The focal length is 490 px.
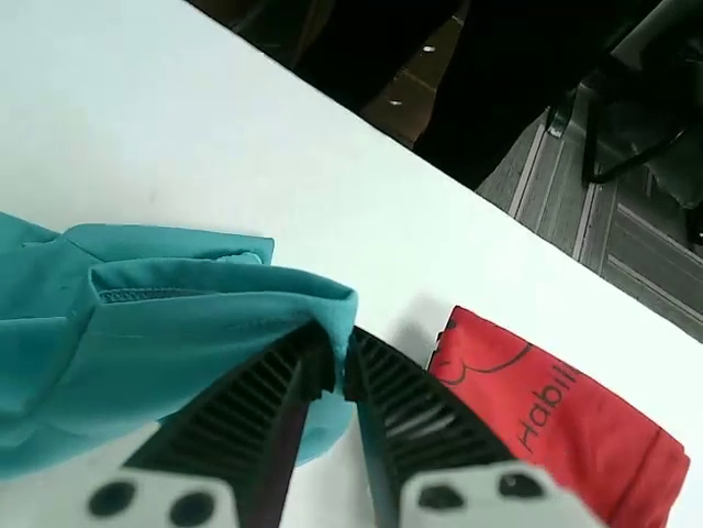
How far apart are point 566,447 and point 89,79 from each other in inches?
16.71

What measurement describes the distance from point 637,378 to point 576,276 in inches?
3.91

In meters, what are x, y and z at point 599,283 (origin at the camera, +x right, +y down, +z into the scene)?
(0.217, 0.017, 0.456)

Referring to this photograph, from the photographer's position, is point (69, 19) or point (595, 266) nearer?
point (69, 19)

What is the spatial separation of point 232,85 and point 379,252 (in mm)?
187

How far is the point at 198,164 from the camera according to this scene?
374 millimetres

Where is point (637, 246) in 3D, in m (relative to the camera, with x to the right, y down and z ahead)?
(0.849, -0.054, 1.536)

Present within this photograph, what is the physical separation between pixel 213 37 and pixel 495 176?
1.16m

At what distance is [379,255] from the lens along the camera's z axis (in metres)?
0.39

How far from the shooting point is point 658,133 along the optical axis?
1680 mm

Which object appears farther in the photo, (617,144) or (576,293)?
(617,144)

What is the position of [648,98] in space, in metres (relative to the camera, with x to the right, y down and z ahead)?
(0.952, -0.552, 1.654)

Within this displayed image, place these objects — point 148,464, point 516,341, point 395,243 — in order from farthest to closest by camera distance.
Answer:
point 395,243
point 516,341
point 148,464

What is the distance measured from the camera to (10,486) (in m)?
0.26

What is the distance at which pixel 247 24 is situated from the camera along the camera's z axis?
134.7cm

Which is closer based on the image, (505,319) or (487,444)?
(487,444)

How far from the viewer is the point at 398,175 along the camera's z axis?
43.3 cm

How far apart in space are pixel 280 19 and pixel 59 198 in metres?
1.25

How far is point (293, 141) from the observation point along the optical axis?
411mm

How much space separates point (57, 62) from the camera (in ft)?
1.22

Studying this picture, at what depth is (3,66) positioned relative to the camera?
1.170ft

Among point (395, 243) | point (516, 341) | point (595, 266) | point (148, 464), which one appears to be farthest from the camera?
point (595, 266)

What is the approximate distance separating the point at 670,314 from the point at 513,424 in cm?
140.2
